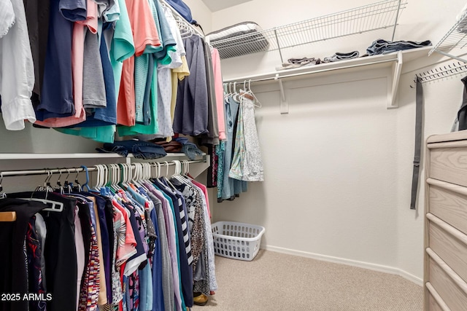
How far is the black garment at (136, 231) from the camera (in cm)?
92.3
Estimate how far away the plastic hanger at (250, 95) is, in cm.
218.4
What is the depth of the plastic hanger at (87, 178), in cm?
93.2
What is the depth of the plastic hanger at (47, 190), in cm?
73.0
